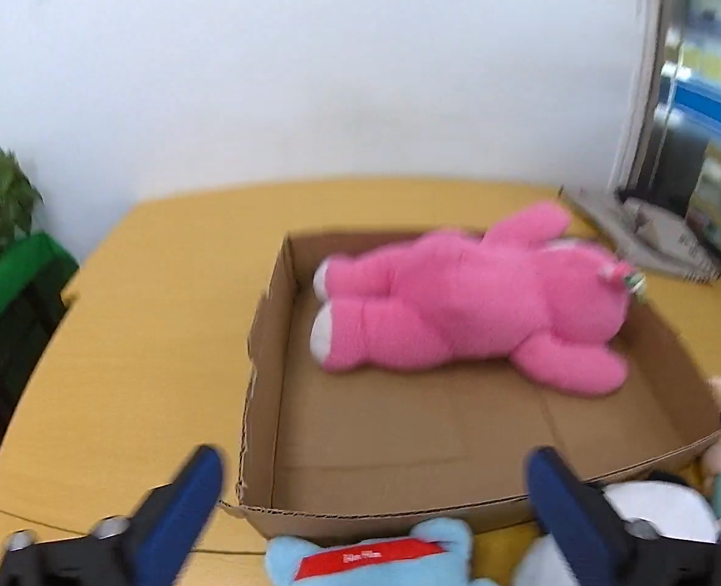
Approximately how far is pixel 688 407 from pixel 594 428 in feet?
0.41

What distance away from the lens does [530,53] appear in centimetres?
69.7

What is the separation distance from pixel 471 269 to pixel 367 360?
0.14 m

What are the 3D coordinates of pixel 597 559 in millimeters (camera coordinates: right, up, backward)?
(51, -56, -54)

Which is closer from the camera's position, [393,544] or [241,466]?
[393,544]

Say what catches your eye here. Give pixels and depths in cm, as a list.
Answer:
- tabletop [135, 346]: 41.9 cm
- cardboard box [258, 358]: 29.6 cm

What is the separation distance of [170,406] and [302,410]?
0.479 feet

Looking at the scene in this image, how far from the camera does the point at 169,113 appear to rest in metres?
0.72

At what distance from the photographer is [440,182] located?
866mm

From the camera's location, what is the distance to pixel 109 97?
65.9 cm

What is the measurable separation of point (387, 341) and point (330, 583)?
23.3cm

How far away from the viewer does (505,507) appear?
0.20 metres

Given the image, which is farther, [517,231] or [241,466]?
[517,231]

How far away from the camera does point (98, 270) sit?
58.0cm

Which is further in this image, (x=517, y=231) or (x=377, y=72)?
(x=377, y=72)

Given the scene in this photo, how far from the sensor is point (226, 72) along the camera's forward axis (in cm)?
68.8

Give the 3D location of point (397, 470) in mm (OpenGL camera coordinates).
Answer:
(31, -147, -288)

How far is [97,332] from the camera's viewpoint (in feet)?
1.45
